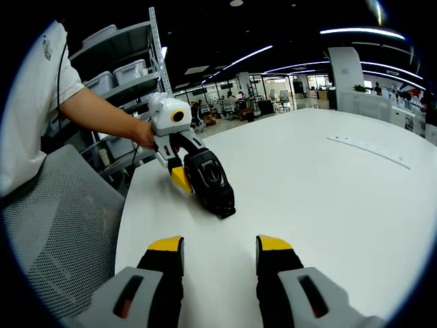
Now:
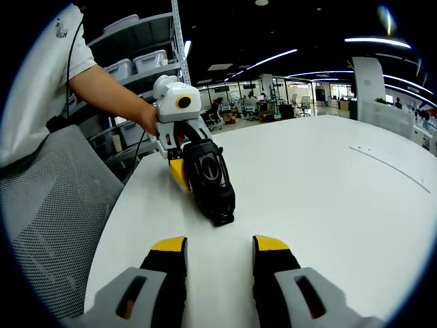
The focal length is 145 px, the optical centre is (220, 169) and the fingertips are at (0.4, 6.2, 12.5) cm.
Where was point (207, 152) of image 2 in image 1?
[207, 159]
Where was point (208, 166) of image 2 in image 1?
[211, 171]
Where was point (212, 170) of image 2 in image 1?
[214, 174]
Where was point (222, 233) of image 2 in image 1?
[227, 223]
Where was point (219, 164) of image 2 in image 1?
[218, 168]
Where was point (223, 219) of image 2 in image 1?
[227, 211]
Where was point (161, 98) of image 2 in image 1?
[156, 113]
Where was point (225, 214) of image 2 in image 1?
[228, 207]
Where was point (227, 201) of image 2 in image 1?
[227, 197]
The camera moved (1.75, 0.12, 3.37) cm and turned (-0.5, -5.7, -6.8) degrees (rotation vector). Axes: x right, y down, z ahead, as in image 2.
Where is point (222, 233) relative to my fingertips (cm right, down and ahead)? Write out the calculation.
Same point in image 1: (227, 223)
Lens distortion: small
With the camera's turn undone = (227, 223) rotated by (0.5, 5.7, 6.8) degrees = (235, 223)
Shift in x = 235 − 222 = 13 px
Pixels from centre = 235 − 220 = 15 px
Depth = (focal length × move right − pixels from centre × move ahead) / shift = (145 × 1.75 − 15 × 3.37) / 13 = (253.75 − 50.55) / 13 = 203.2 / 13 = 15.6 cm
Right of the camera ≈ 0.2 cm
Down from the camera ≈ 7.4 cm
Offset = (right, down, depth) − fingertips = (0.2, 7.4, 15.6) − (0.4, 6.2, 12.5) = (-0.2, 1.2, 3.1) cm
Between the fingers? no
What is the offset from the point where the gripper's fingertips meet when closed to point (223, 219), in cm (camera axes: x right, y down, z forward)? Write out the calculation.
Same point in image 1: (227, 211)
Lens distortion: too large to triangulate
Depth by eye ≈ 15.6 cm
Right of the camera ≈ 0.3 cm
Down from the camera ≈ 5.6 cm
Offset = (right, down, depth) − fingertips = (0.3, 5.6, 15.6) − (0.4, 6.2, 12.5) = (-0.1, -0.6, 3.1) cm
Between the fingers? no
